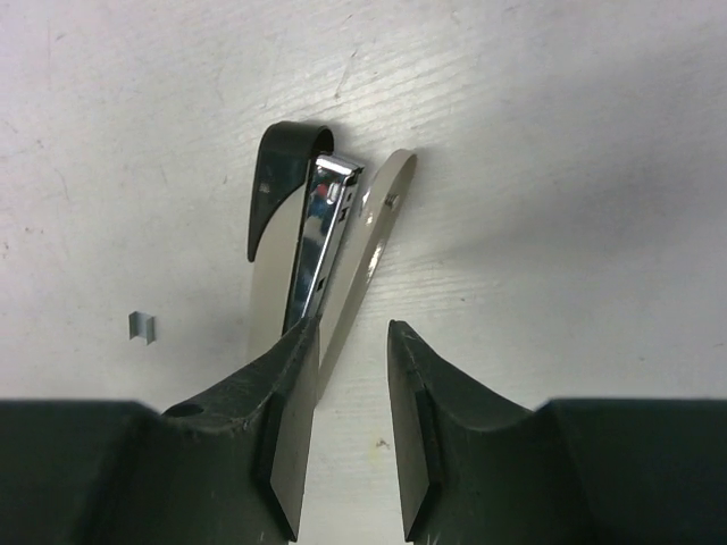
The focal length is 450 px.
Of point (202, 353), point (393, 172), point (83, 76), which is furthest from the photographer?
point (202, 353)

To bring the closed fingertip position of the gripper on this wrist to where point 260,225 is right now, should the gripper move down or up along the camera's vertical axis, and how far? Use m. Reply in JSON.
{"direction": "up", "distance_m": 0.039}

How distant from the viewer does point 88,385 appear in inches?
11.77

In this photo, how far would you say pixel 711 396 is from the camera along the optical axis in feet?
0.638

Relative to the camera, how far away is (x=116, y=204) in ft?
0.801

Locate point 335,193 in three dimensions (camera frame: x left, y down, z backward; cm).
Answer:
(1.1, -3.2, -18.5)

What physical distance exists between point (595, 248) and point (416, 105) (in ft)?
0.317

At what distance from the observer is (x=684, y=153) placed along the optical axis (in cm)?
16.8

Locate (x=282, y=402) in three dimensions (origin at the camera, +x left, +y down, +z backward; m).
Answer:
(0.014, 0.024, -0.080)

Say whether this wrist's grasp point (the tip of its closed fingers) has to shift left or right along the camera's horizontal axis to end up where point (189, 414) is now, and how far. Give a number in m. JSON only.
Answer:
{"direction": "left", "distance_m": 0.024}

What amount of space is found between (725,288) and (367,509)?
0.717 feet

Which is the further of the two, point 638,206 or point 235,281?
point 235,281

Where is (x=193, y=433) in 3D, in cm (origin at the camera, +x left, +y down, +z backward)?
(1.5, 1.5, -4.1)

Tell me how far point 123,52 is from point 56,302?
16.3cm

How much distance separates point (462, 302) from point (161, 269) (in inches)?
6.52

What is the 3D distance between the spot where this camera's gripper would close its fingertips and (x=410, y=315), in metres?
0.075

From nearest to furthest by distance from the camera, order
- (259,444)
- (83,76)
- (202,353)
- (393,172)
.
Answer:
(259,444)
(393,172)
(83,76)
(202,353)

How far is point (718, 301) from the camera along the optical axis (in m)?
0.181

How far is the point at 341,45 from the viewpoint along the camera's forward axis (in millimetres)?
187

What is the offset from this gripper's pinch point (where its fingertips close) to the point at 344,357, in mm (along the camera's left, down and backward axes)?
(6, 27, -88)

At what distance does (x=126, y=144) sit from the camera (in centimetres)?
23.0

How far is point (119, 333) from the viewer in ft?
0.903

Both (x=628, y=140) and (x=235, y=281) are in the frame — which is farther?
(x=235, y=281)

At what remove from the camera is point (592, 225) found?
7.26 inches

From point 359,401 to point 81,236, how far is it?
0.187 meters

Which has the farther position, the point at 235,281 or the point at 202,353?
the point at 202,353

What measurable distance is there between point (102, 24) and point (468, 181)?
18.9cm
